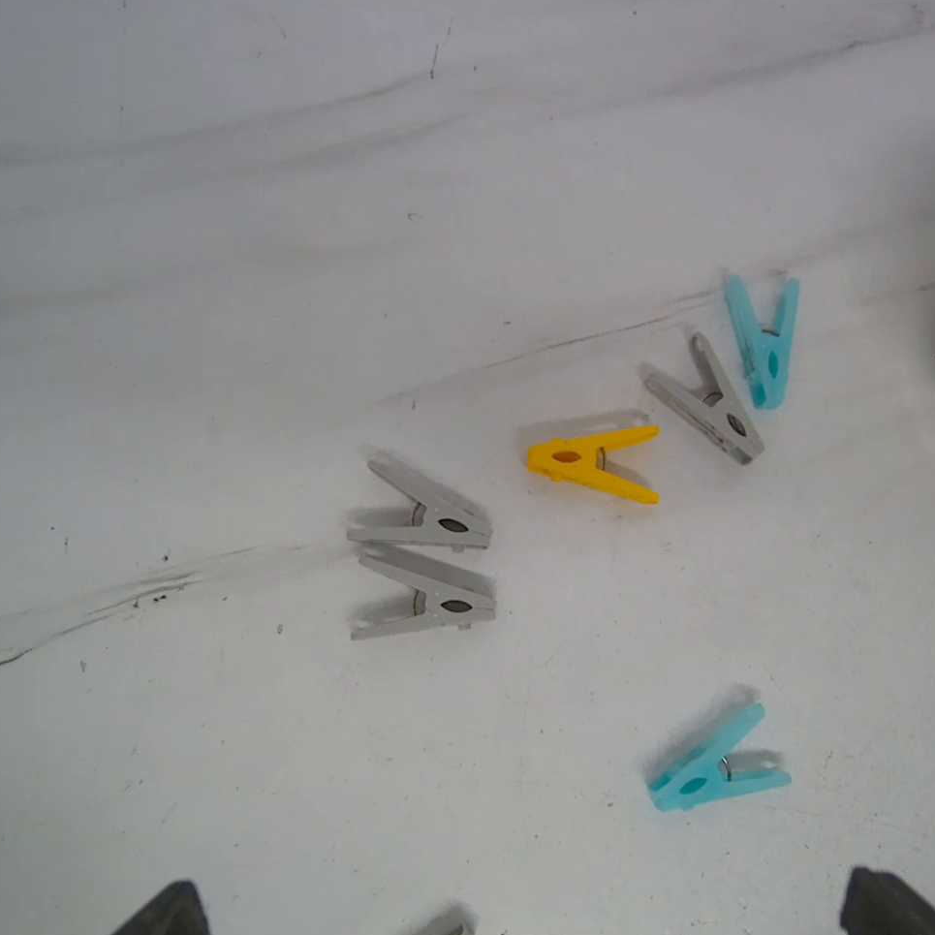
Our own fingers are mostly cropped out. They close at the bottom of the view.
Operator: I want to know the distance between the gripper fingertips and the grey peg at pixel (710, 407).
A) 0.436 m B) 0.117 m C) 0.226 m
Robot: C)
